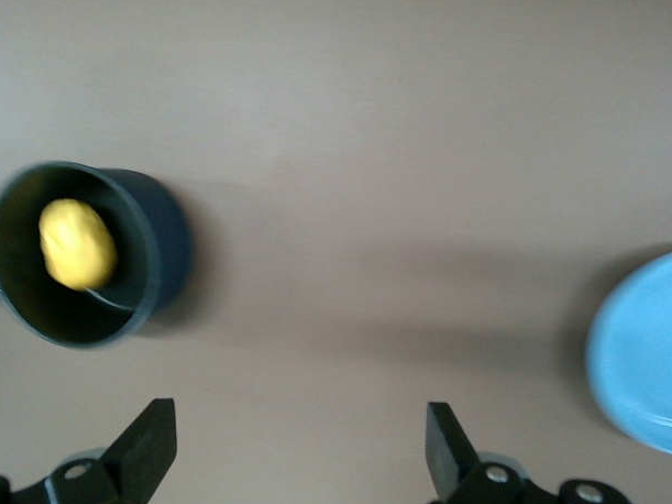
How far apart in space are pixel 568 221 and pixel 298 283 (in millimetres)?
262

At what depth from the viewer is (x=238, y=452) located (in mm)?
480

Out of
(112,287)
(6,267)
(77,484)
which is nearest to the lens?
(77,484)

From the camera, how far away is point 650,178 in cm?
37.4

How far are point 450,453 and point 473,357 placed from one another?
32.8 centimetres

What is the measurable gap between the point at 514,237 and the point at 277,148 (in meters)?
0.241

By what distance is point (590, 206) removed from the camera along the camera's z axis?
1.261 ft

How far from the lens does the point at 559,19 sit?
0.365 meters

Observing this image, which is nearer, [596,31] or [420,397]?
[596,31]

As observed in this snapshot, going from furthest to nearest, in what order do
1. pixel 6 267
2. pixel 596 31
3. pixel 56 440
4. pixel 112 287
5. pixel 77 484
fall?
pixel 56 440
pixel 112 287
pixel 6 267
pixel 596 31
pixel 77 484

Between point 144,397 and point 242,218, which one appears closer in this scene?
point 242,218

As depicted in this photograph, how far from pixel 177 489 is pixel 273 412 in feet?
0.540

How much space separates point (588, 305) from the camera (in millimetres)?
398

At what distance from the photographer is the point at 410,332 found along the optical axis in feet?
1.405

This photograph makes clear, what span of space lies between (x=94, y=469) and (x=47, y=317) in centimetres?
38.5

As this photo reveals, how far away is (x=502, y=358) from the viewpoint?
419mm

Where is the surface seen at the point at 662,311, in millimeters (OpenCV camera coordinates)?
(295, 54, 383)

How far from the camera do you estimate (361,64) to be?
0.394 metres

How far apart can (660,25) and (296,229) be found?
1.176ft

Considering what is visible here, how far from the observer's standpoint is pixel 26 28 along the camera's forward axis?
1.422 feet

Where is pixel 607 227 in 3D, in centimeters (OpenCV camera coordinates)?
(24.6, -2.2, 38.5)

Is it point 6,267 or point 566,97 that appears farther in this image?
point 6,267

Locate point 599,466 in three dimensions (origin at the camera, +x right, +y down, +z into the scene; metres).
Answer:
(0.264, 0.214, 0.422)
